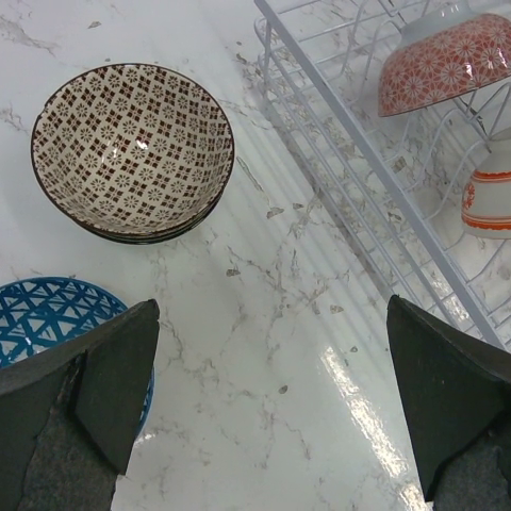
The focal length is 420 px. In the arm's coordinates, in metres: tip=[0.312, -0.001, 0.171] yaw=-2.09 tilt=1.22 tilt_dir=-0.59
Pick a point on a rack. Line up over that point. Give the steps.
Rack: pixel (390, 176)
Spot straight below the gripper: (237, 355)
Offset right in the image ≈ 0.074 m
Offset up in the image ≈ 0.087 m
Image right, in the arm's axes = (cos(yaw), sin(yaw)) = (cos(-2.09), sin(-2.09)) = (-0.496, -0.868)
Image up, in the arm's axes = (-sin(yaw), cos(yaw)) = (0.868, -0.496)
Move = offset right × image right + offset up × image up = 0.074 × (-0.496, -0.868) + 0.087 × (0.868, -0.496) = (0.039, -0.107) m
Target = tip + move = (0.312, -0.001) + (0.039, -0.107) = (0.351, -0.108) m
Distance to move = √(0.039² + (-0.107)²) = 0.114 m
Lined up to begin with (within 0.02 m)? 0.114 ≥ 0.02, so no
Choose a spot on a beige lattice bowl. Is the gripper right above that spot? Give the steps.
Beige lattice bowl: pixel (134, 148)
Spot straight below the gripper: (237, 355)
Offset right in the image ≈ -0.080 m
Offset up in the image ≈ 0.141 m
Image right, in the arm's axes = (cos(yaw), sin(yaw)) = (cos(-2.09), sin(-2.09)) = (-0.496, -0.868)
Image up, in the arm's axes = (-sin(yaw), cos(yaw)) = (0.868, -0.496)
Move = offset right × image right + offset up × image up = -0.080 × (-0.496, -0.868) + 0.141 × (0.868, -0.496) = (0.162, 0.000) m
Target = tip + move = (0.312, -0.001) + (0.162, 0.000) = (0.474, -0.001) m
Distance to move = √(0.162² + 0.000²) = 0.162 m
Lined up (within 0.02 m)? 0.162 ≥ 0.02, so no
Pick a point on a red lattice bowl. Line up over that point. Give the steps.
Red lattice bowl: pixel (454, 52)
Spot straight below the gripper: (237, 355)
Offset right in the image ≈ 0.131 m
Offset up in the image ≈ 0.188 m
Image right, in the arm's axes = (cos(yaw), sin(yaw)) = (cos(-2.09), sin(-2.09)) = (-0.496, -0.868)
Image up, in the arm's axes = (-sin(yaw), cos(yaw)) = (0.868, -0.496)
Move = offset right × image right + offset up × image up = 0.131 × (-0.496, -0.868) + 0.188 × (0.868, -0.496) = (0.098, -0.207) m
Target = tip + move = (0.312, -0.001) + (0.098, -0.207) = (0.410, -0.208) m
Distance to move = √(0.098² + (-0.207)²) = 0.229 m
Lined up to begin with (within 0.02 m)? 0.229 ≥ 0.02, so no
